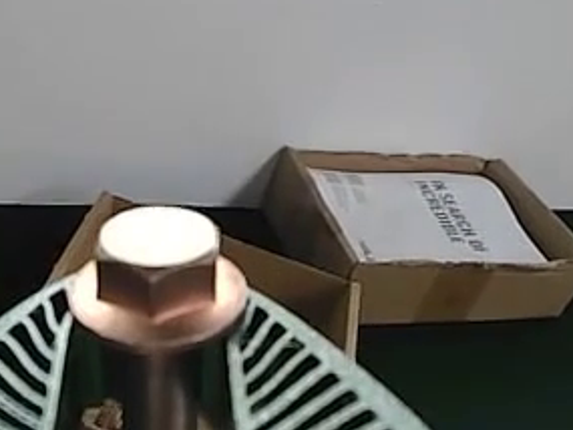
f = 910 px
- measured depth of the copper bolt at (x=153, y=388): 0.119 m.
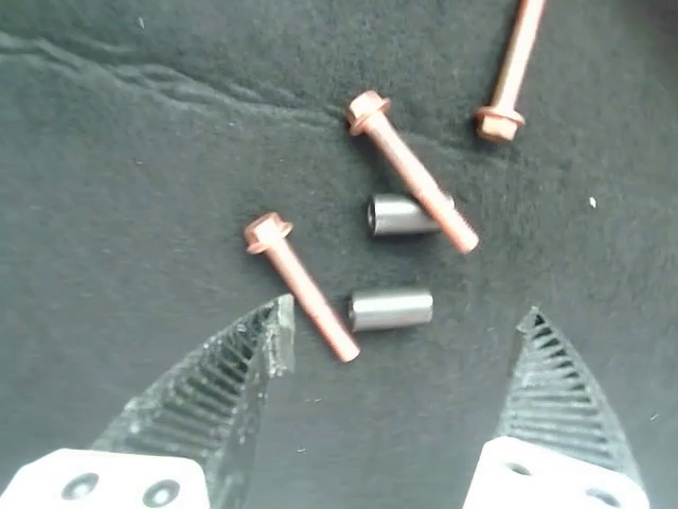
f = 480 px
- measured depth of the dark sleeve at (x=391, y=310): 0.204 m.
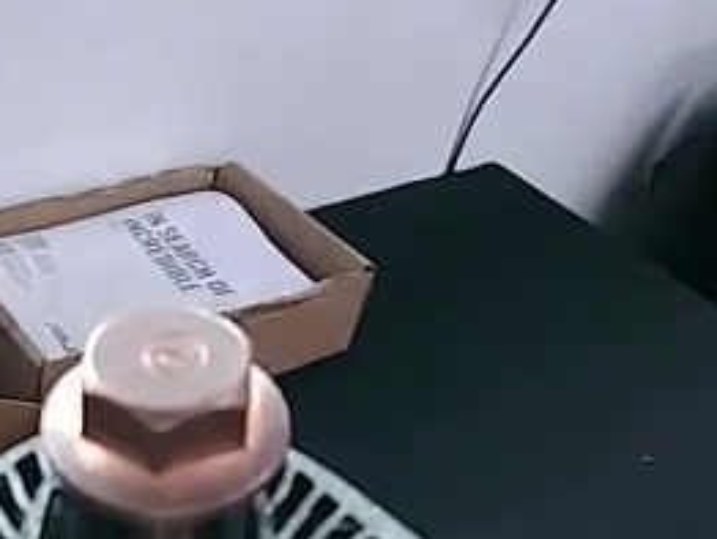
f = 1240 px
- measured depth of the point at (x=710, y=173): 1.032 m.
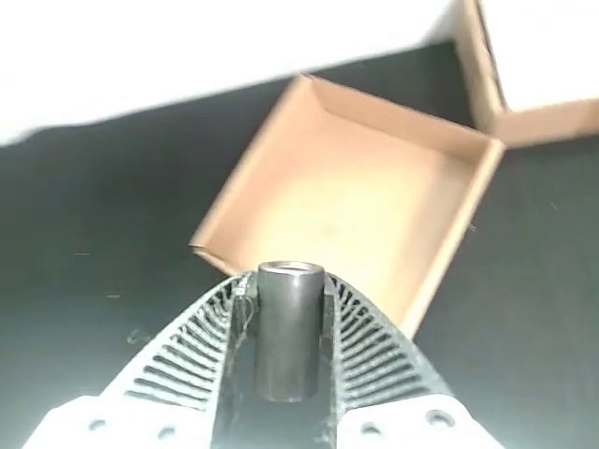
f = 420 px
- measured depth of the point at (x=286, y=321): 0.121 m.
